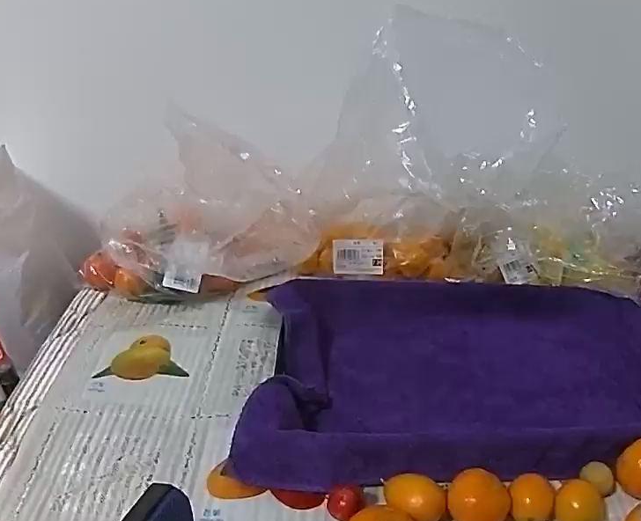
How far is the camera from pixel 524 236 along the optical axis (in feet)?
1.680

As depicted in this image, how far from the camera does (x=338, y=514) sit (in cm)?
30.2

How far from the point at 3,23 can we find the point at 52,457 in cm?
55.9

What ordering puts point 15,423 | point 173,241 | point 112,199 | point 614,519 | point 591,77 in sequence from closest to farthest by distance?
point 614,519 < point 15,423 < point 173,241 < point 591,77 < point 112,199

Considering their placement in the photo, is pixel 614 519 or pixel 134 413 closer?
pixel 614 519

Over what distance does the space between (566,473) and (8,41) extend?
789 mm

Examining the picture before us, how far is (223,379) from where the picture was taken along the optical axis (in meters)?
0.439

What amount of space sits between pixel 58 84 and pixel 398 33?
0.446 meters

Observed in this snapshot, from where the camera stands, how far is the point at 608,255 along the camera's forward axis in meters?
0.476

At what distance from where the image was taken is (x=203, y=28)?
1.932 ft

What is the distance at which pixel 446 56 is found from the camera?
468 millimetres

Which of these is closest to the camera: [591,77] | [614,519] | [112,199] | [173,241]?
[614,519]

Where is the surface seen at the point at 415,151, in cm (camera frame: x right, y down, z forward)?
(7.0, -8.4, 40.3)

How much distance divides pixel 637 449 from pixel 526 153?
0.280 meters

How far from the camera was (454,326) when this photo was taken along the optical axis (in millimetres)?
497

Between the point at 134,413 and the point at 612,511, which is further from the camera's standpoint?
the point at 134,413

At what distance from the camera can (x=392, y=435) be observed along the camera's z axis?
1.077 feet

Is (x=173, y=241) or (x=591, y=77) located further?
(x=591, y=77)

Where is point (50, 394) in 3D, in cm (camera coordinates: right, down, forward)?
(-23.9, 10.6, 41.9)

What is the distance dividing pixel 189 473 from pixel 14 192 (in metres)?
0.424

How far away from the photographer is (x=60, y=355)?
1.531 feet

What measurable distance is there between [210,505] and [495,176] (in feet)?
1.231

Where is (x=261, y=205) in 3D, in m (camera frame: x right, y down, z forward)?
(-0.053, -0.049, 0.476)
